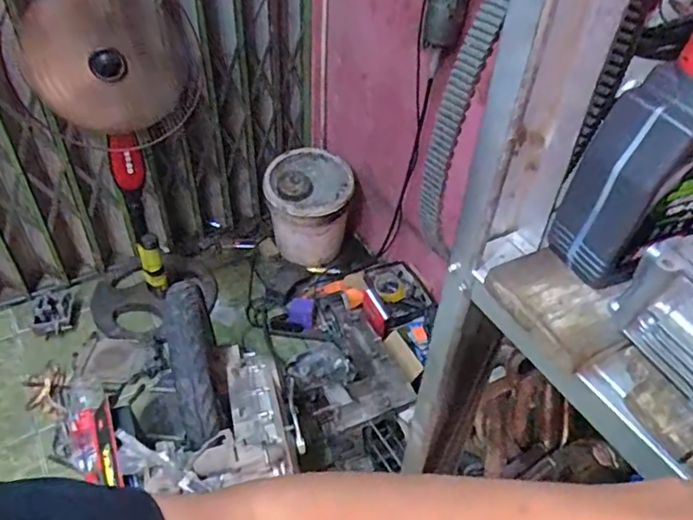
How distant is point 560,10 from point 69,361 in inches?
64.61

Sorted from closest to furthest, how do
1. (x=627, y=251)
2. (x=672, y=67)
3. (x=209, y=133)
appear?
(x=672, y=67) < (x=627, y=251) < (x=209, y=133)

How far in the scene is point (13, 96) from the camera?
1467 mm

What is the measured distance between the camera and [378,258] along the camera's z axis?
71.79 inches

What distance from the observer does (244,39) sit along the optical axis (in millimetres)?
1539

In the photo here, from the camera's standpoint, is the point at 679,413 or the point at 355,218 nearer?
the point at 679,413

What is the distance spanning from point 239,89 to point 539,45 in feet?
4.777

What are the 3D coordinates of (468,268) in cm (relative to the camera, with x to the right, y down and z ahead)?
(10.6, 0.8, 48.2)

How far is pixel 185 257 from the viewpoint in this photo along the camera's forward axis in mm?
1955

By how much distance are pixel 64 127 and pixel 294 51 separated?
0.696m

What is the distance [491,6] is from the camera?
366mm

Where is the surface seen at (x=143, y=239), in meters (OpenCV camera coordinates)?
(-0.627, -0.064, 1.686)

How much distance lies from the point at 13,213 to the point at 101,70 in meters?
0.723

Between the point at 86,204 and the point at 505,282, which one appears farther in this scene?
the point at 86,204

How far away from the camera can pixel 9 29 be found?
131.9 centimetres

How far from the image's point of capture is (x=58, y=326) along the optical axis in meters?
1.694

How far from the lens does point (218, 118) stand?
1696 millimetres

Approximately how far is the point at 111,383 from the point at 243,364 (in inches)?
21.19

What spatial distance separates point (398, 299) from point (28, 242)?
1.225 metres

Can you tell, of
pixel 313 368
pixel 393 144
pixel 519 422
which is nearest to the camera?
pixel 519 422

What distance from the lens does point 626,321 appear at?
0.405 metres

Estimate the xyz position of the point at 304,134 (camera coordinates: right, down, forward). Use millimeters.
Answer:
(-147, -439, 1927)

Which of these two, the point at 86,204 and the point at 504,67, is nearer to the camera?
the point at 504,67
